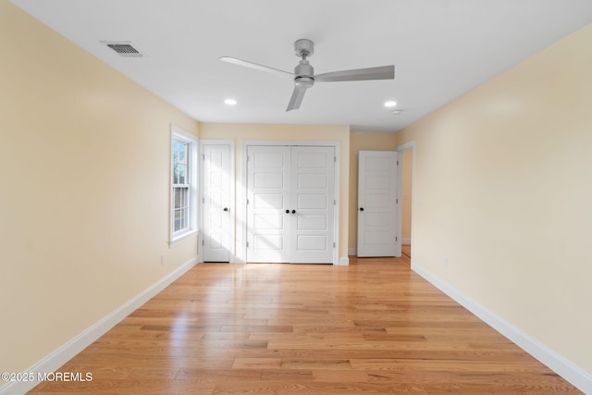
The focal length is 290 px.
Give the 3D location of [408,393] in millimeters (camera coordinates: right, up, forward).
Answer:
(729, -1272, 1871)

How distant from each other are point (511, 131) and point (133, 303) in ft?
13.2

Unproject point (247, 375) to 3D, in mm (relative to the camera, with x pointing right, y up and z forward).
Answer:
(-343, -1253, 2035)

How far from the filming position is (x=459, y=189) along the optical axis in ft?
11.2

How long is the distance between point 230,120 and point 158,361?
3.55 m

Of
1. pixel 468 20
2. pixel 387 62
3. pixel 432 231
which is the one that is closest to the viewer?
pixel 468 20

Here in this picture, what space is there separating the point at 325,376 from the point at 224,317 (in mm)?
1266

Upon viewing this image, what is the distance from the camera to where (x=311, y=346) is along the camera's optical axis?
7.86 ft

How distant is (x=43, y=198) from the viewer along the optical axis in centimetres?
195

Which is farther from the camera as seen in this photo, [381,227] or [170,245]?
[381,227]

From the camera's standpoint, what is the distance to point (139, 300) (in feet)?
10.2

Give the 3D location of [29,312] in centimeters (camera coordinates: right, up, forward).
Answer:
(-171, -73, 185)

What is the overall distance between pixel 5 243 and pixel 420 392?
272cm

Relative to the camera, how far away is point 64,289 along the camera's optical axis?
7.00ft

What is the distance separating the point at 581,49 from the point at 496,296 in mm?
2106

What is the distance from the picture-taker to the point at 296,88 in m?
2.22

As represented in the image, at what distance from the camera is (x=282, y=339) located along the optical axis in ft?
8.18

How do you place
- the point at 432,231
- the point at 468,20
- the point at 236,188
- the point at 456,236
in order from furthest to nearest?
the point at 236,188 → the point at 432,231 → the point at 456,236 → the point at 468,20

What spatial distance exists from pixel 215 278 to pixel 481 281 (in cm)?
329

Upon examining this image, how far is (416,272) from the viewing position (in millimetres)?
4562

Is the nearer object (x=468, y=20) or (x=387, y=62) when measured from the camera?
(x=468, y=20)

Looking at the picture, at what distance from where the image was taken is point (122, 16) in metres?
1.85

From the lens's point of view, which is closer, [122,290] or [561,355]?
[561,355]
